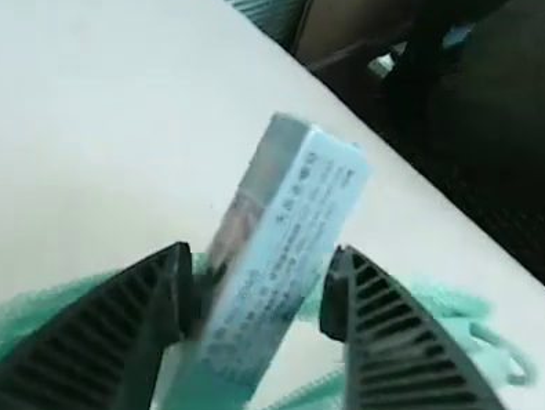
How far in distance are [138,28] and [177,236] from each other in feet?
0.619

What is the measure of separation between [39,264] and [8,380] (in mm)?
260

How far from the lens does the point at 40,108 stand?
391 millimetres

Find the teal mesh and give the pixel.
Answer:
(35,318)

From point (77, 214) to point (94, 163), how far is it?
40 millimetres

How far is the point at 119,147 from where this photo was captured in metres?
0.394

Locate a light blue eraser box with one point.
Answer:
[290,207]

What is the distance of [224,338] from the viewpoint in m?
0.134

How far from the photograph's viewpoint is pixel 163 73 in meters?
0.447

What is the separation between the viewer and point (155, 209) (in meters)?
0.377

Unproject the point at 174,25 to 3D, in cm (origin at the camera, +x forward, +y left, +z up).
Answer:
(48.4, 7.8, 14.3)

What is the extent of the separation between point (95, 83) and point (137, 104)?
0.106 feet

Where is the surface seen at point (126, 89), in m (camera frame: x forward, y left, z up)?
(0.426, 0.102, 0.081)

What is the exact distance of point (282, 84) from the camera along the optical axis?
48.4 cm

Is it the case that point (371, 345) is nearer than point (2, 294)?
Yes

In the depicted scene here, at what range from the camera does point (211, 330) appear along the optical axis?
0.434 feet

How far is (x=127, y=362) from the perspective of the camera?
96 millimetres

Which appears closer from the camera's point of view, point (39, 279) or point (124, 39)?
point (39, 279)
